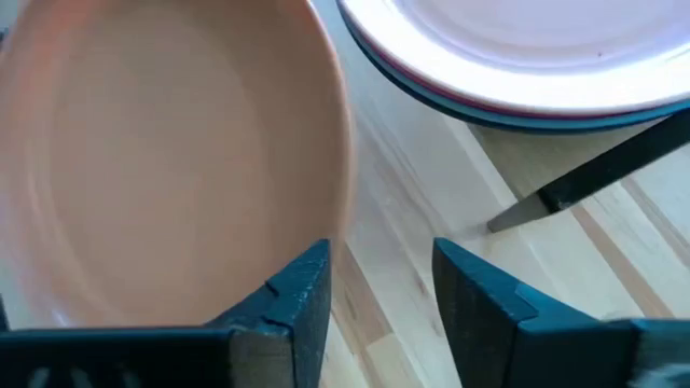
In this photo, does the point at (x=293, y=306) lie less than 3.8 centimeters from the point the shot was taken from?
No.

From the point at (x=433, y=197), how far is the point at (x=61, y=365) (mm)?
About 297 millimeters.

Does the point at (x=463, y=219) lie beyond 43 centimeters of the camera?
No.

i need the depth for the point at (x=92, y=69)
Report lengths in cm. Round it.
About 17 centimeters.

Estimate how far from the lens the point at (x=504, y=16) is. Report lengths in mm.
About 144 millimeters.

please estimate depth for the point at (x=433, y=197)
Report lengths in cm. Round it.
About 31 centimeters.

